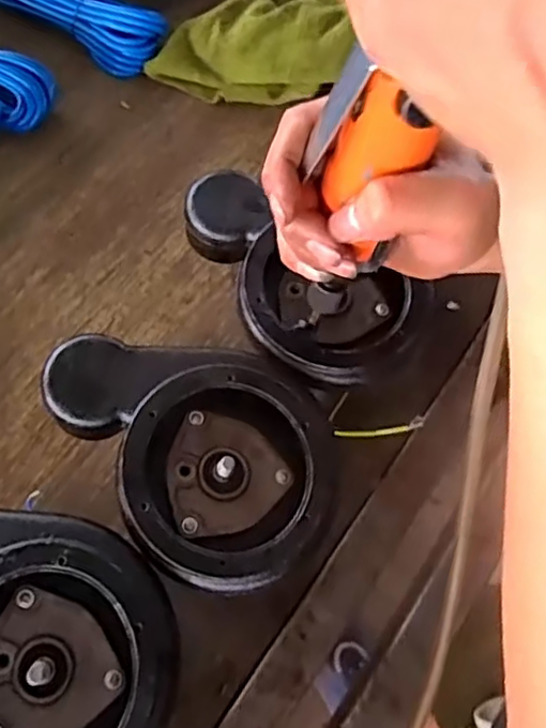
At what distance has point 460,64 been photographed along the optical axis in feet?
0.585

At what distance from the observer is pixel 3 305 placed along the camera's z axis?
558 millimetres

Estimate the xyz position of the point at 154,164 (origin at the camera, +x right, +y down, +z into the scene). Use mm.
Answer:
(-118, -198, 637)

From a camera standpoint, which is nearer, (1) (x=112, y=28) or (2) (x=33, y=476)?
(2) (x=33, y=476)

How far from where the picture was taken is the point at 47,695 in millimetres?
323

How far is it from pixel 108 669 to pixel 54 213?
0.420 m

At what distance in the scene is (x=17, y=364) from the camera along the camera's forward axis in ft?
1.789

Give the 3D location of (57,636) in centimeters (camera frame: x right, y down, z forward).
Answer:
(-10.6, 13.1, 33.2)

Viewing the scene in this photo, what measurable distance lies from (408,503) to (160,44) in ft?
1.684

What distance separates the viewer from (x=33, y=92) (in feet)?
1.990

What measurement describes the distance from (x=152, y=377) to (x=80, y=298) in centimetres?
23.8

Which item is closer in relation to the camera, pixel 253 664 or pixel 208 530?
pixel 208 530

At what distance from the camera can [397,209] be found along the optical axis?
0.255m

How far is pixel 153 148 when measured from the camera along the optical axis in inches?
25.24

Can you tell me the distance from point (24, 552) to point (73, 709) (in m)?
0.075

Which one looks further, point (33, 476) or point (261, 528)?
point (33, 476)

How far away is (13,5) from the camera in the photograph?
675mm

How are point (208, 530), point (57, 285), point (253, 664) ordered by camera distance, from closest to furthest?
point (208, 530), point (253, 664), point (57, 285)

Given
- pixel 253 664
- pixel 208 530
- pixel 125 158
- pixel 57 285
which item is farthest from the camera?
pixel 125 158

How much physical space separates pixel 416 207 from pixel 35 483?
384 mm

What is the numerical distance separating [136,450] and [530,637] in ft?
0.667

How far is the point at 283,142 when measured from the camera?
26.9 cm

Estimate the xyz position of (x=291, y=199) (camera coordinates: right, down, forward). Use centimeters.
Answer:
(0.7, -6.8, 27.1)
